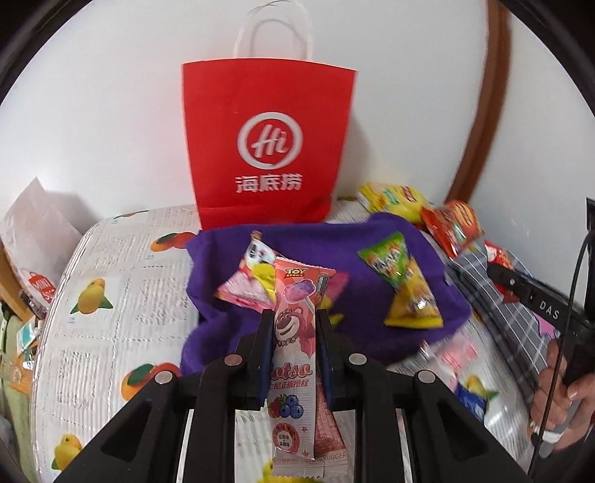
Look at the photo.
Estimate the camera's range to the point at (219, 104). I need it in centimetres.
Approximately 22.2 centimetres.

Depth of the point at (296, 440) from the viewer (centimetres)?
Approximately 6.8 centimetres.

Depth difference? the point at (449, 181) vs. the point at (311, 249). I need it in centimetres.
Approximately 21.2 centimetres.

